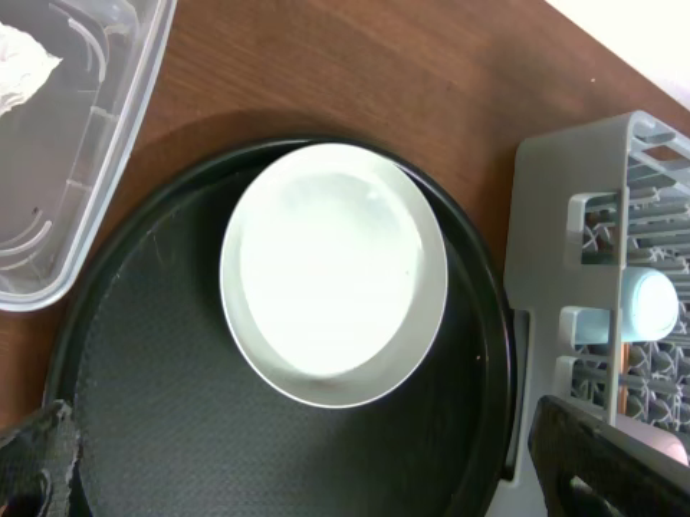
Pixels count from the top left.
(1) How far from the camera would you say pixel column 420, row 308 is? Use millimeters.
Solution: About 382mm.
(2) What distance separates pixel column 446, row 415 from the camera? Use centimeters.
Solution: The camera is 40.2cm from pixel column 446, row 415.
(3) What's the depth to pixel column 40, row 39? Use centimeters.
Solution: Roughly 25.4cm.
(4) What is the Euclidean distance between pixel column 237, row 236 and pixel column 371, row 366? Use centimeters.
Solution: I get 14.3cm.
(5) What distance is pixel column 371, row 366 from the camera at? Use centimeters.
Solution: Somewhere near 35.9cm.
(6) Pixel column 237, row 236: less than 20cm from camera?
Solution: No
